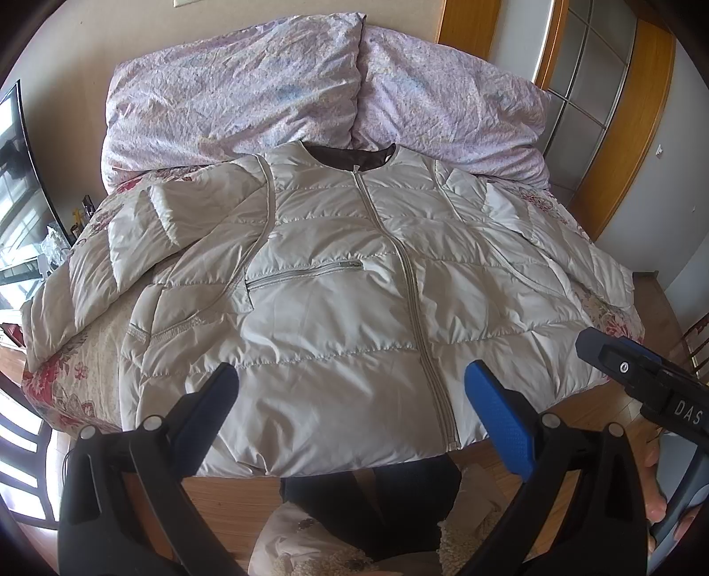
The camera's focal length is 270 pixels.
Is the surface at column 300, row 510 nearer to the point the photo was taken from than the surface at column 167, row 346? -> No.
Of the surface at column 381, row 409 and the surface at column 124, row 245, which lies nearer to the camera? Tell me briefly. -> Closer: the surface at column 381, row 409
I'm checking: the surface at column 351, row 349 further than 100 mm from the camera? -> Yes.
